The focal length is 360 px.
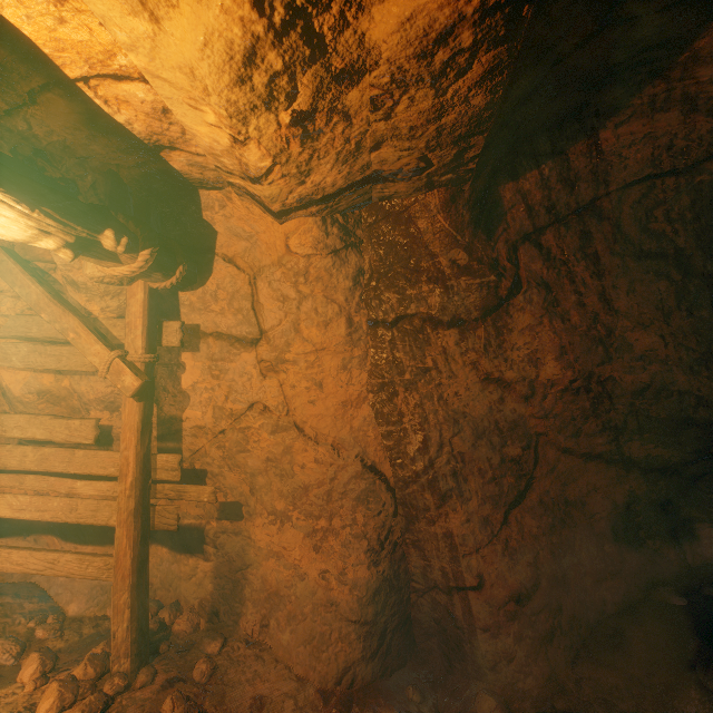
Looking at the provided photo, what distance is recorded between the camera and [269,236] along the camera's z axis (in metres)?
3.30

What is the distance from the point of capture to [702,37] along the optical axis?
222 cm

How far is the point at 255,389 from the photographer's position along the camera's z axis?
3736mm

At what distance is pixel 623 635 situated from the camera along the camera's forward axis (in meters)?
3.21

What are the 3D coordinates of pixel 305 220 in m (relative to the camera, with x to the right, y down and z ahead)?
(-0.44, -1.18, 3.08)

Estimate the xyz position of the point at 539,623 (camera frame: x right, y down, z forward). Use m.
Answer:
(1.60, 2.33, 3.12)

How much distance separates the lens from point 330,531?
3.60 m

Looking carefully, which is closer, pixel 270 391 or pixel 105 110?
pixel 105 110

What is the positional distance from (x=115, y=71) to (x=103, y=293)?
2192mm

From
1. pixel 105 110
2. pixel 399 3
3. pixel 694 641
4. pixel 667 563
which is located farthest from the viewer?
pixel 667 563

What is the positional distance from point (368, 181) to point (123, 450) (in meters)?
3.12

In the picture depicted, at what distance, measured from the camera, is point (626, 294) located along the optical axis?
332 centimetres

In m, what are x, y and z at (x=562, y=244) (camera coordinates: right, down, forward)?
(1.93, -1.05, 3.35)

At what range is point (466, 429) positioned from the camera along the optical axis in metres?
3.47

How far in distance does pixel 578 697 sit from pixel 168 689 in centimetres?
346

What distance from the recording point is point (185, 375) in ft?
12.6

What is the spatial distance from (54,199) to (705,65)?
4.13 metres

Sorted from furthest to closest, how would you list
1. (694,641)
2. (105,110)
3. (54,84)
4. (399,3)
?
(694,641) > (105,110) > (54,84) > (399,3)

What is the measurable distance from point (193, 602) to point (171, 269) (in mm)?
3669

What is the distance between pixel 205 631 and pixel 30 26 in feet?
16.4

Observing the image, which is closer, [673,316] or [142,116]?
[142,116]

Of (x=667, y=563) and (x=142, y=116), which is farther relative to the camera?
(x=667, y=563)

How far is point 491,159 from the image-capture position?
2.95 meters
